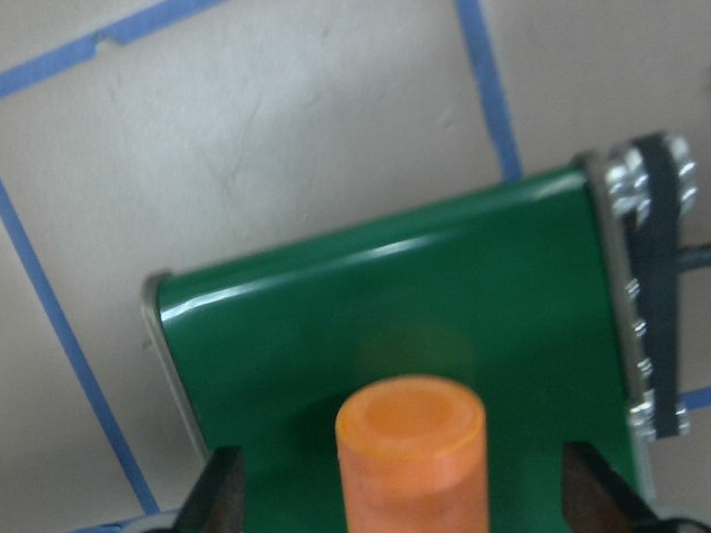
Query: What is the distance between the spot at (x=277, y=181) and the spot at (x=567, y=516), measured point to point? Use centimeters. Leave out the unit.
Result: 17.3
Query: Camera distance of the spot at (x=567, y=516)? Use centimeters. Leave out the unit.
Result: 14.1
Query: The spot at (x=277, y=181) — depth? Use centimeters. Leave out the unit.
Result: 23.9
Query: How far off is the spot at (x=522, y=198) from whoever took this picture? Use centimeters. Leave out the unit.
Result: 16.0
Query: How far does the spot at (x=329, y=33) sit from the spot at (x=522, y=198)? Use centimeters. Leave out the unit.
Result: 11.6
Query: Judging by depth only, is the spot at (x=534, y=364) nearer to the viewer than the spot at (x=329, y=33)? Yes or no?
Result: yes
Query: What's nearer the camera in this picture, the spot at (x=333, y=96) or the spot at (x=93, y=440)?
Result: spot at (x=333, y=96)
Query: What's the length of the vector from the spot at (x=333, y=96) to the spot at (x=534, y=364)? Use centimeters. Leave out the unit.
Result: 13.8
